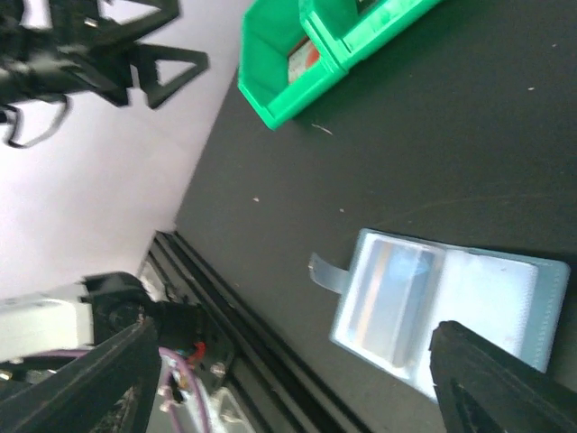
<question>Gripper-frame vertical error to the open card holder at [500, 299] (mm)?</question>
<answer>down: 63 mm</answer>
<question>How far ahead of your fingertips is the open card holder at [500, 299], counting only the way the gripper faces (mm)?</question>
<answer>97 mm</answer>
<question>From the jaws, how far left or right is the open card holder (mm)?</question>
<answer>right: 124 mm</answer>
